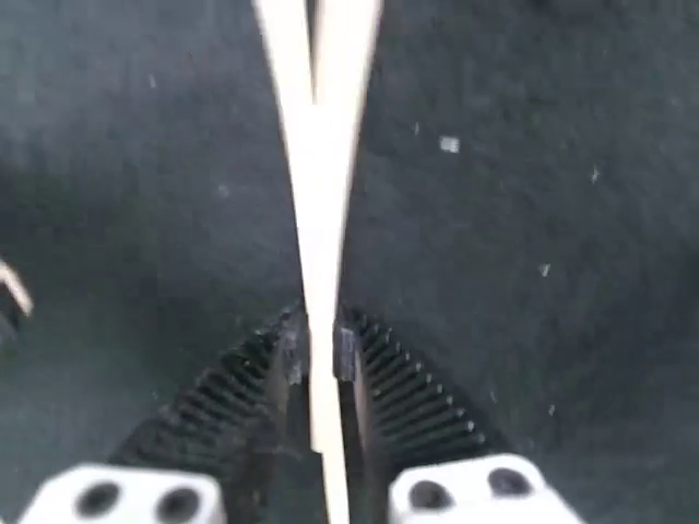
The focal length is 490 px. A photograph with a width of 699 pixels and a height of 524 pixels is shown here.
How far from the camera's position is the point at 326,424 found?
0.13 metres

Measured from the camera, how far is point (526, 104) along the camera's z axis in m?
0.10

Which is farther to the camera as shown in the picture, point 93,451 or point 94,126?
point 93,451

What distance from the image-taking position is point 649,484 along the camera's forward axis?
140mm

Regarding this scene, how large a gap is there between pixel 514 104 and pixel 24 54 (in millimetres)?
102

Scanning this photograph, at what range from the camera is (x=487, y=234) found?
0.12 metres

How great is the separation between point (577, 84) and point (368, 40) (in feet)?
0.14

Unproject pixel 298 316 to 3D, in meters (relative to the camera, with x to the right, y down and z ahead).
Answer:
(-0.010, 0.014, 0.117)

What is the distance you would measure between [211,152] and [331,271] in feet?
0.12

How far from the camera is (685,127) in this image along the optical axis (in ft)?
0.35

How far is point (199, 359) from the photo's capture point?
0.411 ft

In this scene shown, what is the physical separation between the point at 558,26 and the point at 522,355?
7.6cm

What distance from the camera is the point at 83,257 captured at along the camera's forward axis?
0.380ft

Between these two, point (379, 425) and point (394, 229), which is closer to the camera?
point (379, 425)

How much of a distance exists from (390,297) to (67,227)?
0.08 m

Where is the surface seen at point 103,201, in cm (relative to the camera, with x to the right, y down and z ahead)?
(-5.4, -1.2, 11.2)

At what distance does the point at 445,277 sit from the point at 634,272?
0.04 m

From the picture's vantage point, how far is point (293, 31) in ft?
0.32

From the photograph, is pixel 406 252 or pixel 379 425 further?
pixel 406 252

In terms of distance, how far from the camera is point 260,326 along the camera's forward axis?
0.12 m

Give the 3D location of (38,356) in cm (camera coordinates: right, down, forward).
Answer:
(-7.6, 2.6, 12.5)
